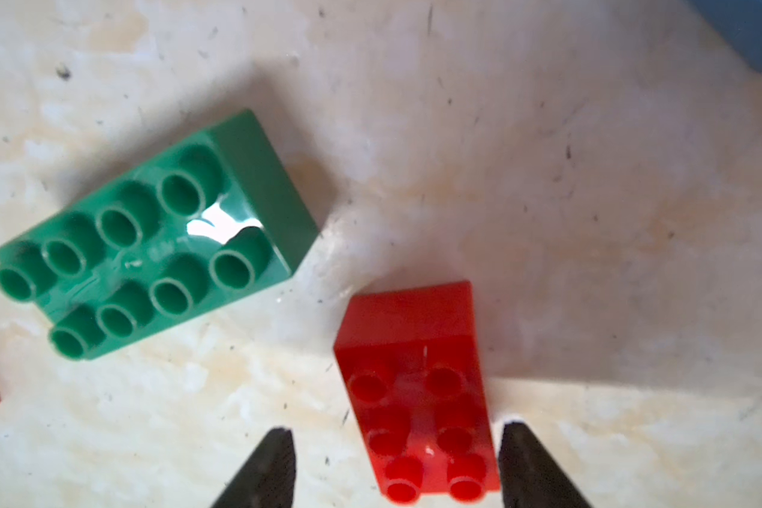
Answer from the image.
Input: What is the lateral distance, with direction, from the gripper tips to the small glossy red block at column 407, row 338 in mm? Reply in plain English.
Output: Roughly 3 mm to the right for the small glossy red block at column 407, row 338.
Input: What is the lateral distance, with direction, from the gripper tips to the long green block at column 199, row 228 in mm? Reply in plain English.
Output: Roughly 39 mm to the left for the long green block at column 199, row 228.
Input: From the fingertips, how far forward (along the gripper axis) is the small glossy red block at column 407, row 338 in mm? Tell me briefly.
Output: Approx. 5 mm.
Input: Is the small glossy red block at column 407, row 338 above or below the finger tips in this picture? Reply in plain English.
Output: The small glossy red block at column 407, row 338 appears above the finger tips in the picture.
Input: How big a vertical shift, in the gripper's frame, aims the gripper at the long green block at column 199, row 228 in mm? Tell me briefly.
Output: 52 mm up relative to the gripper axis.
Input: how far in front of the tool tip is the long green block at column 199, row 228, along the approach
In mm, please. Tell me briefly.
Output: Around 10 mm to go.
